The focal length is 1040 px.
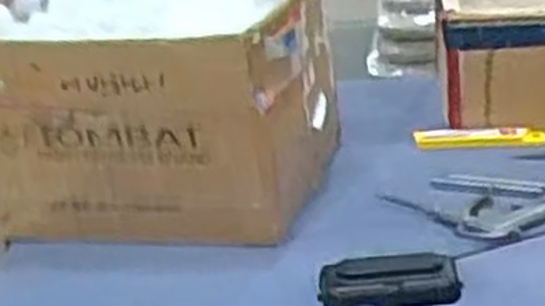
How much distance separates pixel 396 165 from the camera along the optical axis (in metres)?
1.027

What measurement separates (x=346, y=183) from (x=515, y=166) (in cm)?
16.9

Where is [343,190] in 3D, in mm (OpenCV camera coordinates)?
(66, 34, 963)

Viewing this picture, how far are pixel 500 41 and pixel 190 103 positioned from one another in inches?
14.61

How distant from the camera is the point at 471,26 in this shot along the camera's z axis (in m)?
1.037

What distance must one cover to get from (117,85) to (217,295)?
0.191 m

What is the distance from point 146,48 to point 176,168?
116 millimetres

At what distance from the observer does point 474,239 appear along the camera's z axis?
0.883m

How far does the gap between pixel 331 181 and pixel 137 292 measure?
0.215 metres

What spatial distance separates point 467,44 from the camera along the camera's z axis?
1.051m

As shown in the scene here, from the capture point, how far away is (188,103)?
0.851 m

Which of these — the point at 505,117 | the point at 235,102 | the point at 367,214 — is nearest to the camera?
the point at 235,102

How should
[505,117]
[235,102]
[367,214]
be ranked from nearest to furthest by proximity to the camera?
[235,102], [367,214], [505,117]

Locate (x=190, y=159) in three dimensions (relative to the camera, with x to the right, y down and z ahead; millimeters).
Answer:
(-70, 6, 885)

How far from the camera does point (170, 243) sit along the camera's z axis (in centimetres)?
94.2

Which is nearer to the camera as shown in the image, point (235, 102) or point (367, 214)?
point (235, 102)

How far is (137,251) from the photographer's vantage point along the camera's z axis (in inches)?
37.00

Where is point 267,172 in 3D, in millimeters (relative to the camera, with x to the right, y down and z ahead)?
(-5, 16, 885)

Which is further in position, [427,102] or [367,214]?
[427,102]

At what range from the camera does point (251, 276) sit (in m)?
0.881

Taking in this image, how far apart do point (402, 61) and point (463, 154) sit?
1.037m

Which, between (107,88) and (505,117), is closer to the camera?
(107,88)

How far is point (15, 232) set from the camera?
967 millimetres
